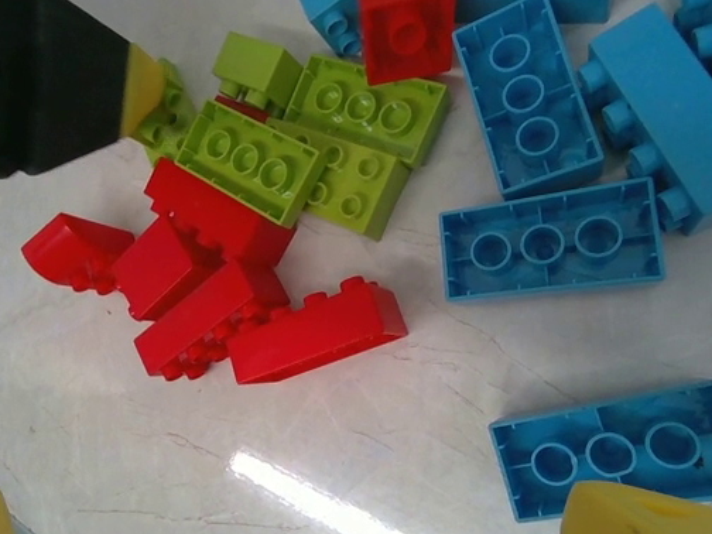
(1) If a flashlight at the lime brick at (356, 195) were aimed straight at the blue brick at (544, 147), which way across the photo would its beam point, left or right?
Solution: Right.
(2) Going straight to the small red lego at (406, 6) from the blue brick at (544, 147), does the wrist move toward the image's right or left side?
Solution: Left.
